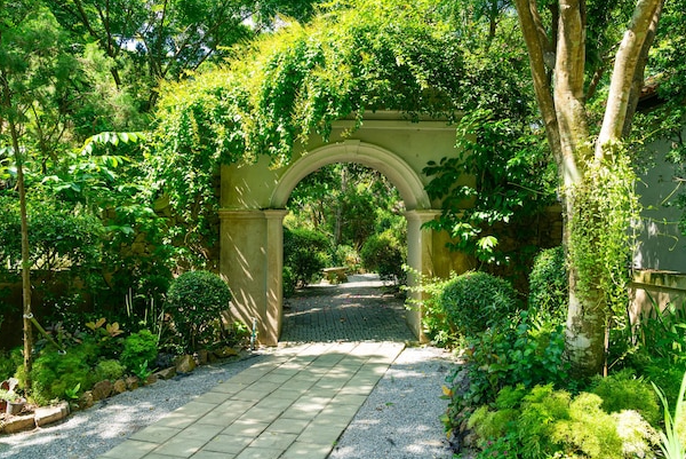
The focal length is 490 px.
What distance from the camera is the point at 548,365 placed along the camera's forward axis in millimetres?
3686

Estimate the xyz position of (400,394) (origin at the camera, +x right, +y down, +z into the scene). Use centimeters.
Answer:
(61, 173, 511)

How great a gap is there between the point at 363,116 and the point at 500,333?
434cm

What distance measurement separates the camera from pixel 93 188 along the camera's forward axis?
253 inches

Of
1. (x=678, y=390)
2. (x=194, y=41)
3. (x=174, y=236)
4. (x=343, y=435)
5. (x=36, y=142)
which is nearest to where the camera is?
(x=678, y=390)

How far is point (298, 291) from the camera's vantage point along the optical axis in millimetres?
14117

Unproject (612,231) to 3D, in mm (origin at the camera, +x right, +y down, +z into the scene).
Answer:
(1898, 16, 3422)

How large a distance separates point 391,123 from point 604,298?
472 centimetres

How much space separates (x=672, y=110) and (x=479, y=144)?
234cm

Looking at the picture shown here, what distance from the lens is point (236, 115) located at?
700 centimetres

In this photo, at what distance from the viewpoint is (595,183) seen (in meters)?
3.54

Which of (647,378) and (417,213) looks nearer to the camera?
(647,378)

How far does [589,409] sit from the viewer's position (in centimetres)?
319

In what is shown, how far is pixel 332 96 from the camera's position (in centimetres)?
673

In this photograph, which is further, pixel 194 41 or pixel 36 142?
pixel 194 41

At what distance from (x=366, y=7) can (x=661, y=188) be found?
217 inches

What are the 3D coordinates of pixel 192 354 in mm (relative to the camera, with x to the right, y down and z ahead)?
(-1979, 1640, 6404)

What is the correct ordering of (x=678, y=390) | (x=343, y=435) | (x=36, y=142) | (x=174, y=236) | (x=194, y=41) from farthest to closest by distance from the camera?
(x=194, y=41)
(x=174, y=236)
(x=36, y=142)
(x=343, y=435)
(x=678, y=390)

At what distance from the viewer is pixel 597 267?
3.58 m

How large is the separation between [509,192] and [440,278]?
1.69 meters

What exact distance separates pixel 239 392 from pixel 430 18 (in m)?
6.61

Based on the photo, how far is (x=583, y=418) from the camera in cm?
309
